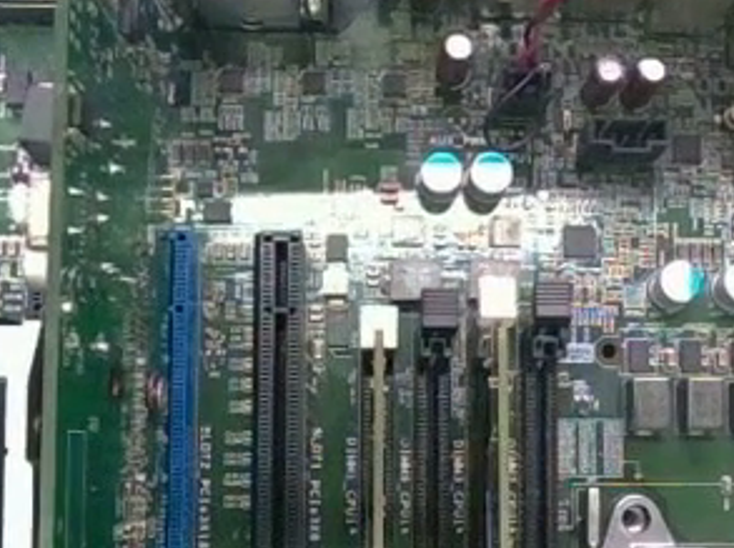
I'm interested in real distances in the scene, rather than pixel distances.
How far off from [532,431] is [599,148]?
0.179ft

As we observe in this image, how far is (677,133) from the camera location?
19.8 centimetres

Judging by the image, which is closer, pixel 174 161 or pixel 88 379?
pixel 88 379

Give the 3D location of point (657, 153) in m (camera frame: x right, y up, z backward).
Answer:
(0.056, 0.023, -0.190)

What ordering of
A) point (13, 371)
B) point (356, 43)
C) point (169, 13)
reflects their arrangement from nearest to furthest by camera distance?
point (13, 371) < point (169, 13) < point (356, 43)

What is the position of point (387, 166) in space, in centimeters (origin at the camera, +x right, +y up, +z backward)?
(0.4, 2.1, -19.7)

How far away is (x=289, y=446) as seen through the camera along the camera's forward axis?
18.4 cm

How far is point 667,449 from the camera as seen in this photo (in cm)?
18.6

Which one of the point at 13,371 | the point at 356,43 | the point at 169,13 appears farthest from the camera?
the point at 356,43

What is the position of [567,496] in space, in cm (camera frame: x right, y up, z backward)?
(3.8, -4.2, -18.4)

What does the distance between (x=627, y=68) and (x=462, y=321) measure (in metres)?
0.058

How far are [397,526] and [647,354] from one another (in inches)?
2.30

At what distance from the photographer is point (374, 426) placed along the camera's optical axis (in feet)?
0.596

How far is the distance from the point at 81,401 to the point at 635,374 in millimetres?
107

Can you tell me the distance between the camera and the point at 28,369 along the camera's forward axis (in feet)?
0.395

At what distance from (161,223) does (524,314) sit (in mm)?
66

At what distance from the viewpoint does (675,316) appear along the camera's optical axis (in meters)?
0.190

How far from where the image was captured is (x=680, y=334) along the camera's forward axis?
190mm

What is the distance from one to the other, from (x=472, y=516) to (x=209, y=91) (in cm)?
9.7

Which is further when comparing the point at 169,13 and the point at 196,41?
the point at 196,41

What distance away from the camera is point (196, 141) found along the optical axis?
19.8cm

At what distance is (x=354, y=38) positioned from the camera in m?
0.203
